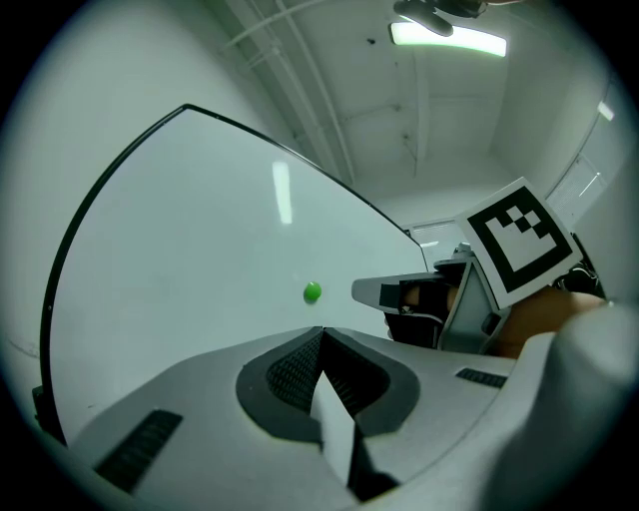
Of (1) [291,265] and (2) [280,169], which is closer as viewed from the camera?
(1) [291,265]

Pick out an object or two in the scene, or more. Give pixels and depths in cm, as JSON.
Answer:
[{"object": "magnet", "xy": [313, 292], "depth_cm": 24.6}]

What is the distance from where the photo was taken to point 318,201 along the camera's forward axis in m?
0.344

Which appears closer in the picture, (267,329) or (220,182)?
(267,329)

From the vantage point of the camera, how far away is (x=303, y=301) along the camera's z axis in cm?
23.1

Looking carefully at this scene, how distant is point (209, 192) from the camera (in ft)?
0.622

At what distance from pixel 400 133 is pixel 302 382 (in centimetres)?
275.7

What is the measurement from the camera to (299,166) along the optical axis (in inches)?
13.72

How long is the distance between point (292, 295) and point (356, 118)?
236.5 cm

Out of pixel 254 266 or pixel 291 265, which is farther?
pixel 291 265

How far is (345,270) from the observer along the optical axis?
0.320m

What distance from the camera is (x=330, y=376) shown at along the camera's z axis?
0.297ft

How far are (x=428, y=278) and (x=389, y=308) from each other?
0.125 feet

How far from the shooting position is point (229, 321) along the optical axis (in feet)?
0.514

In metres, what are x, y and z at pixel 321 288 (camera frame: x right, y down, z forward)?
(0.002, 0.062, 0.264)

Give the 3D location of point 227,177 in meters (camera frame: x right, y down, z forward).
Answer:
(-0.159, -0.131, 0.216)

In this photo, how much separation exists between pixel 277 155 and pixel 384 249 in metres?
0.422

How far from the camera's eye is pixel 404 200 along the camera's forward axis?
1.999m
